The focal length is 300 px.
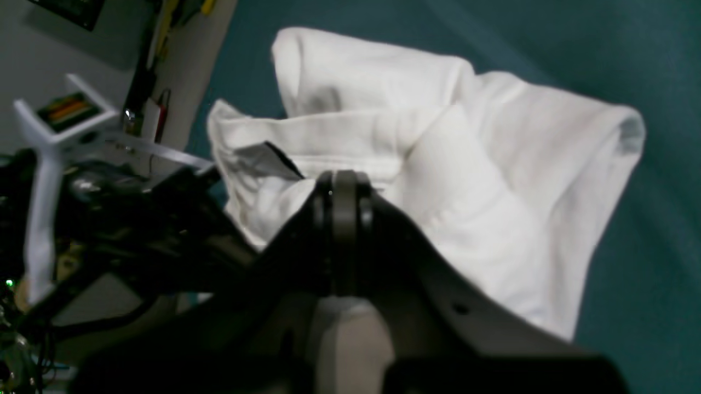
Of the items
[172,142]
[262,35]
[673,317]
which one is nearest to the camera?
[673,317]

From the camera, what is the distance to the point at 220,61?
458 mm

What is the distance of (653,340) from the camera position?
88mm

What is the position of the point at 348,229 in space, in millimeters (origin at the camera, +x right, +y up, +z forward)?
(-1, -10, 92)

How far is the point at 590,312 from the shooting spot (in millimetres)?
99

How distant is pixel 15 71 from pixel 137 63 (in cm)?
32.4

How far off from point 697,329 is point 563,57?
0.104 metres

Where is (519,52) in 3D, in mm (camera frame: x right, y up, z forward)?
(77, 67, 137)

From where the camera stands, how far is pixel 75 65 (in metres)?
0.950

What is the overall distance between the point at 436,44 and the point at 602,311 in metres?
0.150

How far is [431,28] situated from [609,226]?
0.139m

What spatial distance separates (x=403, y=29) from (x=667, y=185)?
0.159 metres

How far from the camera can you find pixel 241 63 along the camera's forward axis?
392 millimetres

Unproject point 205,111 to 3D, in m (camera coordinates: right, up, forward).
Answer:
(-0.225, 0.132, 0.464)

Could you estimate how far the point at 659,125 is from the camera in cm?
9.8

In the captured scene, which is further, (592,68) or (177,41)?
(177,41)

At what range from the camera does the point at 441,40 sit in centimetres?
16.9

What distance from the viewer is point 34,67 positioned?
0.904 m

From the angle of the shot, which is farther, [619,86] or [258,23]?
[258,23]

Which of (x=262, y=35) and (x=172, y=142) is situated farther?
(x=172, y=142)

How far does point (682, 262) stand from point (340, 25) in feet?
0.821

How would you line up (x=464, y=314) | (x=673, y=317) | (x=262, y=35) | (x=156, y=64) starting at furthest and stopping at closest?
(x=156, y=64), (x=262, y=35), (x=673, y=317), (x=464, y=314)

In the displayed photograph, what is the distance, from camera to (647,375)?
87 millimetres
